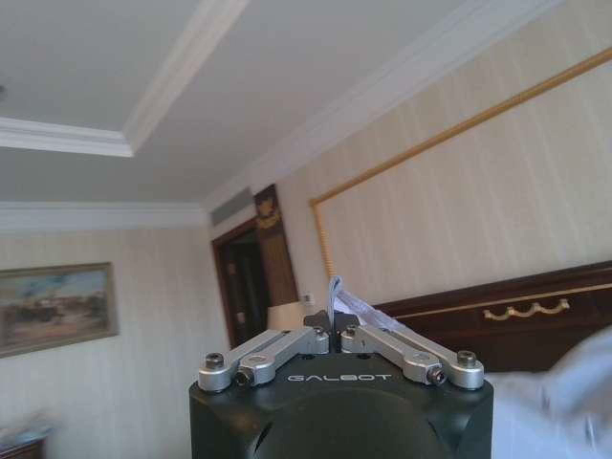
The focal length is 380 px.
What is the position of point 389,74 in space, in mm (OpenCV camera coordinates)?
(477, -930, 2176)

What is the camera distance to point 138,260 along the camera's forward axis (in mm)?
3340

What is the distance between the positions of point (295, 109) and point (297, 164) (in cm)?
45.8

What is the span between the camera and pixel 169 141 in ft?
8.165

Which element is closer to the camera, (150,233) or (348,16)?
(348,16)

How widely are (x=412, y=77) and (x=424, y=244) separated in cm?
92.0

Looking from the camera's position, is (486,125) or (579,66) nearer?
(579,66)

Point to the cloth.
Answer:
(335, 298)

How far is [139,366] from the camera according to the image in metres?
3.116

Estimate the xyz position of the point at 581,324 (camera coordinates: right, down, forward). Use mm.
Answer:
(1110, 365, 1509)

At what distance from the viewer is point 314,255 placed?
8.919ft

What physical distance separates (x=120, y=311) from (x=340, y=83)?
250.4 centimetres

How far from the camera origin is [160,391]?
3.169 metres

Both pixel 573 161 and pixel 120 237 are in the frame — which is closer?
pixel 573 161

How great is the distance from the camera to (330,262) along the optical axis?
102.57 inches

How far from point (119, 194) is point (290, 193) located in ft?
4.875

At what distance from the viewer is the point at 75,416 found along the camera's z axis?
274.9cm

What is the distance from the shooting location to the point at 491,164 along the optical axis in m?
1.791
